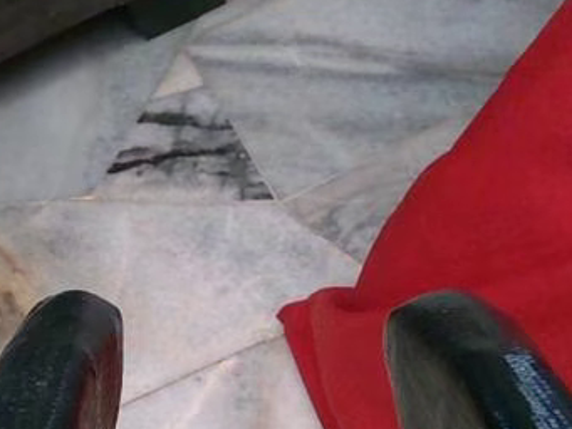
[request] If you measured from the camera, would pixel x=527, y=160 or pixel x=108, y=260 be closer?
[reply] pixel x=527, y=160
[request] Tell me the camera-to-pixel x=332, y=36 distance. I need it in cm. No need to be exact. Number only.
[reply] 83
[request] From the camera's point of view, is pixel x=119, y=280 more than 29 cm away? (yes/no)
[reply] Yes.
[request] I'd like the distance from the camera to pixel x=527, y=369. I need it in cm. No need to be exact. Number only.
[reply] 7
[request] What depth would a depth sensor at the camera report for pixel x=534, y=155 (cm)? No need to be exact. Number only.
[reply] 38
